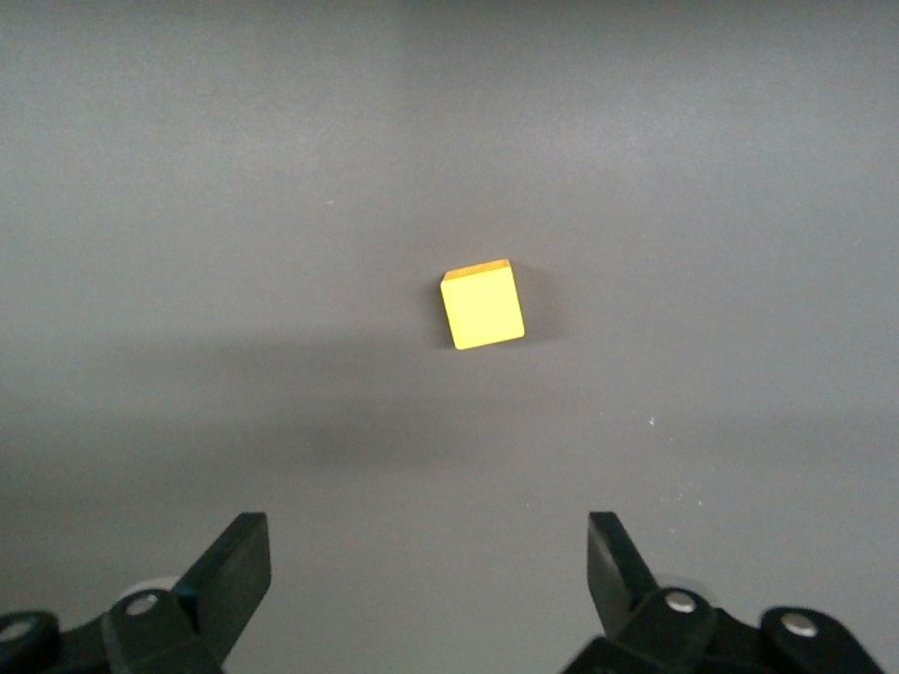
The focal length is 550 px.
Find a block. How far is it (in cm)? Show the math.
Location: (479, 294)
Edges: (447, 312), (517, 297)
Apparent span = √((517 − 447)² + (312 − 297)²) = 72 px
True span ≈ 4.9 cm
Distance = focal length × true span / apparent span = 550 × 4.9 / 72 = 37.4 cm
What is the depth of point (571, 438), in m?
0.449
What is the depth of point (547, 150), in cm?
39.5
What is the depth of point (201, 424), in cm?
46.3
